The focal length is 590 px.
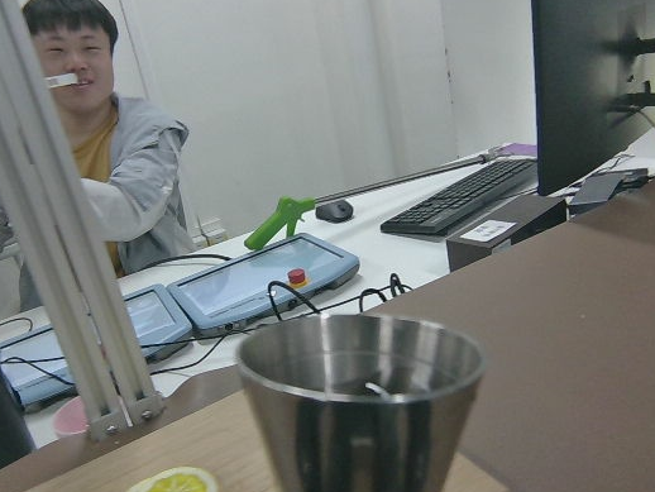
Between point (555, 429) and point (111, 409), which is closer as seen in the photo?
point (555, 429)

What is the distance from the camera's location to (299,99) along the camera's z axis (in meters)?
2.713

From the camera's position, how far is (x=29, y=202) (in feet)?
1.497

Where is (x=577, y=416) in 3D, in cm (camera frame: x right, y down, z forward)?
(19.3, 13.2, 46.3)

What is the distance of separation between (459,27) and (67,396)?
1906 millimetres

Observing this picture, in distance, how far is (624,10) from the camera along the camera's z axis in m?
0.897

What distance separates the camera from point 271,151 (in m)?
2.698

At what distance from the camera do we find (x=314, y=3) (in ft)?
8.627

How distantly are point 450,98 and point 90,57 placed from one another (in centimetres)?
147.1

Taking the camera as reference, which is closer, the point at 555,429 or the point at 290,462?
the point at 290,462

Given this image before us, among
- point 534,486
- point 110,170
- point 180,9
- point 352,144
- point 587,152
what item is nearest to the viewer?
point 534,486

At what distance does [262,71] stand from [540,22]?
1992 millimetres

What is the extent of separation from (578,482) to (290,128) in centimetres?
244.7

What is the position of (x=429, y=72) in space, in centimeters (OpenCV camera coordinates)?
(39.8, -67.9, 231.3)

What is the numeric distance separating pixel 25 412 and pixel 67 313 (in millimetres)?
395

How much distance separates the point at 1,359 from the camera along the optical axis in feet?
2.944

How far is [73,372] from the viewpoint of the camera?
0.504m

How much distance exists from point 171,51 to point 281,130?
1.969 feet

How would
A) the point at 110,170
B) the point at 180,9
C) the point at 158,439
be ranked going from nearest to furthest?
1. the point at 158,439
2. the point at 110,170
3. the point at 180,9

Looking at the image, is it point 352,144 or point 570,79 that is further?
point 352,144

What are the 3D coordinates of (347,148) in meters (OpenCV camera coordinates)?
(0.093, -0.465, 2.808)

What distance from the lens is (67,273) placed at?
0.480m

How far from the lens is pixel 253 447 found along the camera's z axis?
466mm
